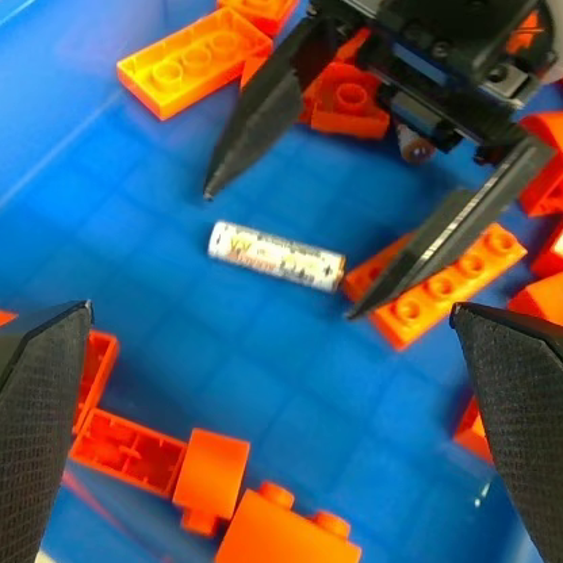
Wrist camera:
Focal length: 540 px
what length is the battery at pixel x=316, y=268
The maximum extent of the battery at pixel x=316, y=268 is roughly 2 in.

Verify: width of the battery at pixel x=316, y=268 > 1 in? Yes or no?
No.

